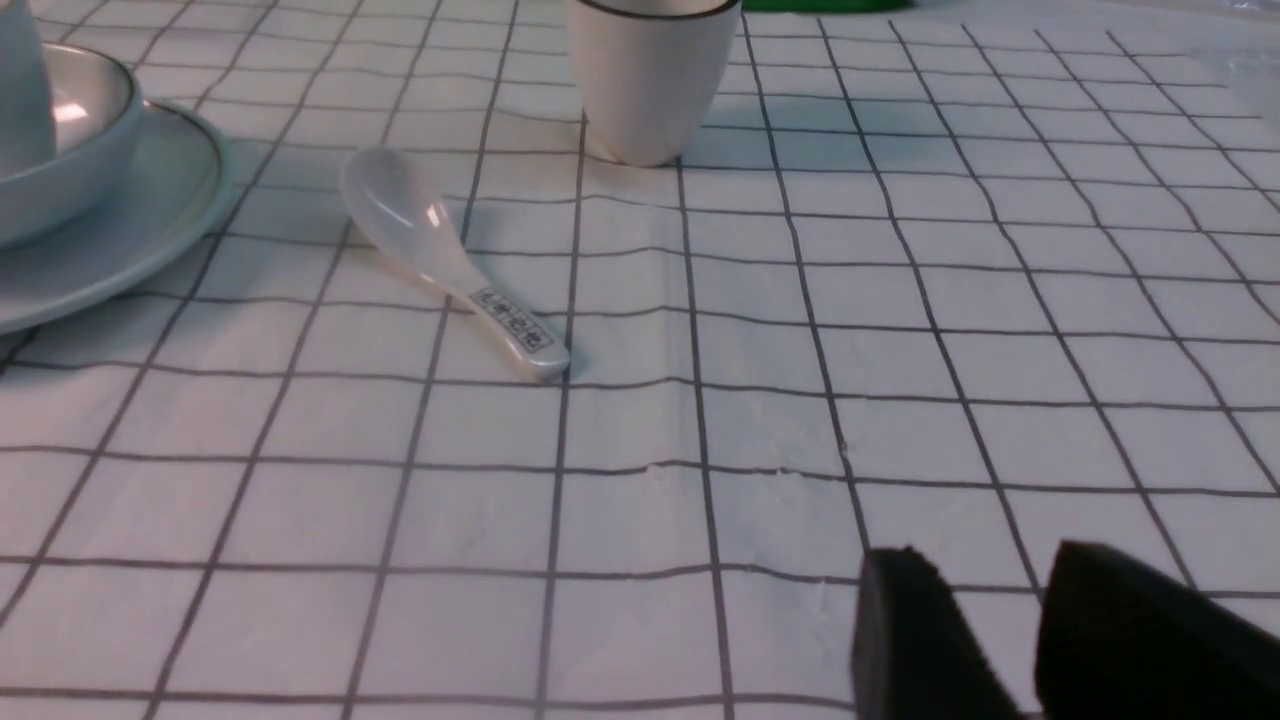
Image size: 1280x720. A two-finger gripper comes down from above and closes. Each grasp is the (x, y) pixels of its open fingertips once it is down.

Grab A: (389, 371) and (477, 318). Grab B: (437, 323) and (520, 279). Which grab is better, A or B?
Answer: B

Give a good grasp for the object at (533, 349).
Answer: [[326, 250], [471, 198]]

